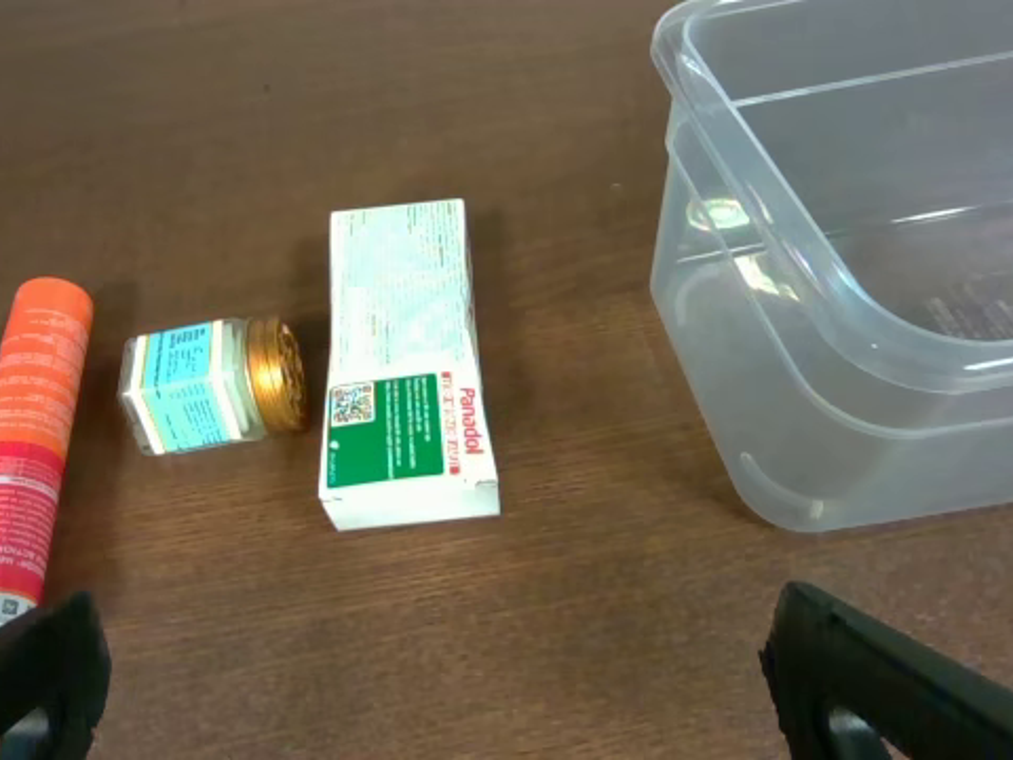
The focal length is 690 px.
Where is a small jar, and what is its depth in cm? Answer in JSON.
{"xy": [214, 376], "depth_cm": 21.2}
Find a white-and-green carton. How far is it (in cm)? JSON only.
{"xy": [406, 465], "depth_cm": 19.8}
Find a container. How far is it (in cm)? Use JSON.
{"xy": [885, 267], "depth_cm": 25.6}
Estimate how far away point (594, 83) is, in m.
0.341
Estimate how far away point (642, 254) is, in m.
0.273
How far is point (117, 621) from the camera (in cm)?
20.7
